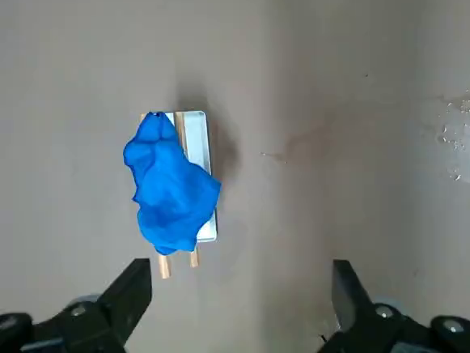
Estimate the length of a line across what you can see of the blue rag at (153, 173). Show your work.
Real size: about 15.4 cm
Edges: (128, 142), (198, 230)
Apparent size = sqrt((198 - 128)^2 + (230 - 142)^2) = 112 px
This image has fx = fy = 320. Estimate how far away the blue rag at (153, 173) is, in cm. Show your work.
Distance = focal length * real size / apparent size = 320 * 15.4 / 112 = 44.0 cm
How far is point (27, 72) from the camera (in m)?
0.531
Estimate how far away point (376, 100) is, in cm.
56.5
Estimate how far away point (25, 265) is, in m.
0.586
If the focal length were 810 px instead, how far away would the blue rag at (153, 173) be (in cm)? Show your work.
Distance = focal length * real size / apparent size = 810 * 15.4 / 112 = 111.4 cm
